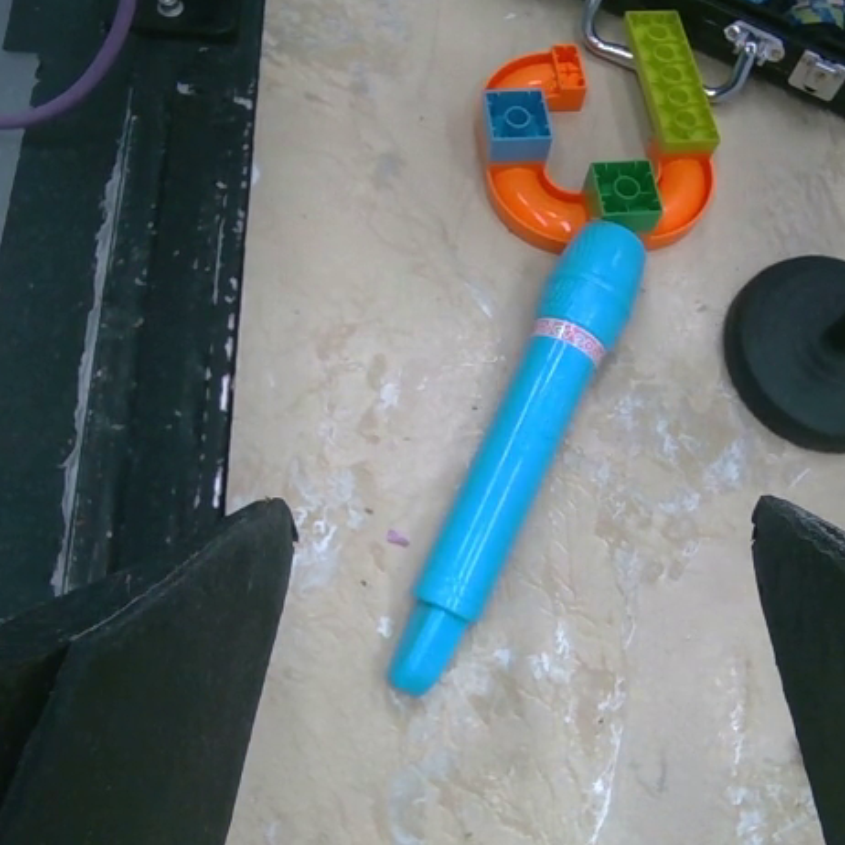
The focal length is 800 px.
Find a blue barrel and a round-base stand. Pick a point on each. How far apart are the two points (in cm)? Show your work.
Blue barrel: pixel (595, 280), depth ≈ 37.1 cm
Round-base stand: pixel (833, 399), depth ≈ 40.0 cm
Gap in the image plane ≈ 13.4 cm
Depth gap = 40.0 - 37.1 = 2.9 cm
Distance = √(gap in the image plane² + depth gap²) = √(13.4² + 2.9²) = 13.7 cm
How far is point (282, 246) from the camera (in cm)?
40.4
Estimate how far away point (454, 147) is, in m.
0.439
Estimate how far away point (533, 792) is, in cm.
33.5
